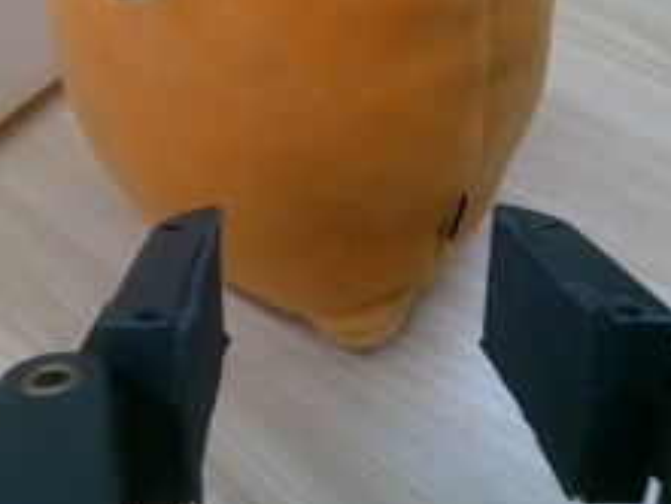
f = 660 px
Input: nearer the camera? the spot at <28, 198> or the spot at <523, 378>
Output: the spot at <523, 378>
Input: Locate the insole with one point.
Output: not found
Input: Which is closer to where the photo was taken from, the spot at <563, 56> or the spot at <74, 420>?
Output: the spot at <74, 420>
